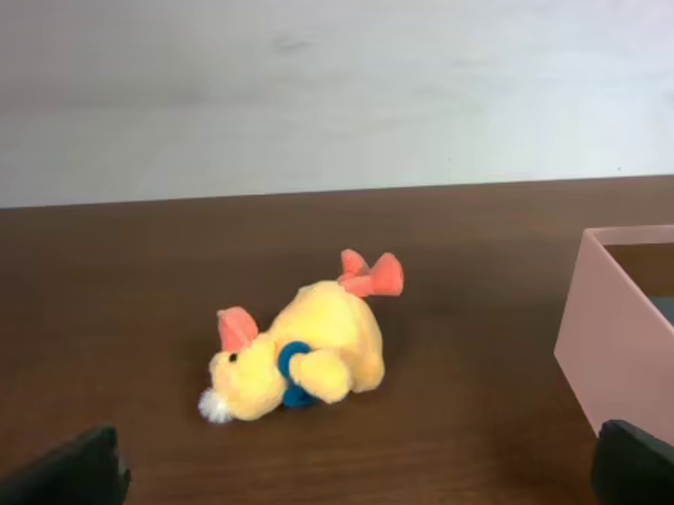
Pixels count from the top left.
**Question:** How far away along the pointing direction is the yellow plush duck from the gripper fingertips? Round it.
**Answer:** 7 in.

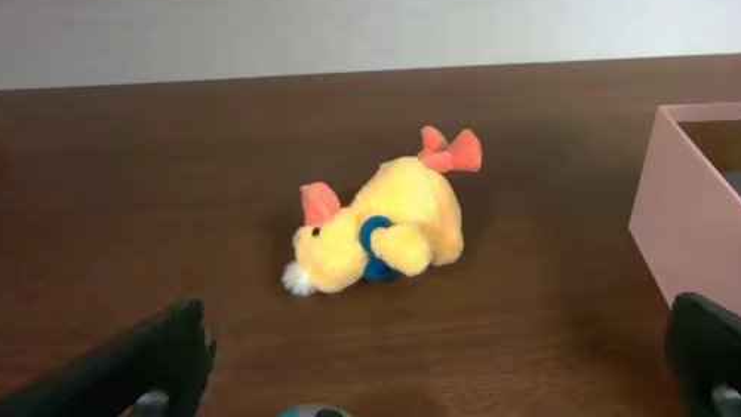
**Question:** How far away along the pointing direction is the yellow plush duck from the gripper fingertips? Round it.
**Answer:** 7 in.

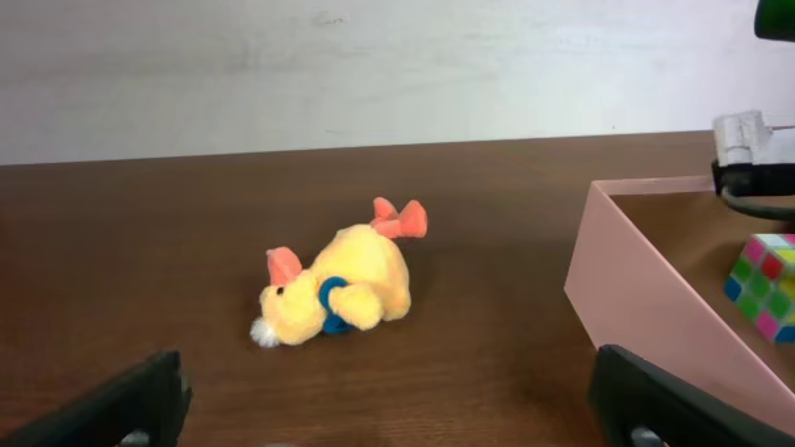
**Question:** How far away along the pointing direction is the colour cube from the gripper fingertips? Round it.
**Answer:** 7 in.

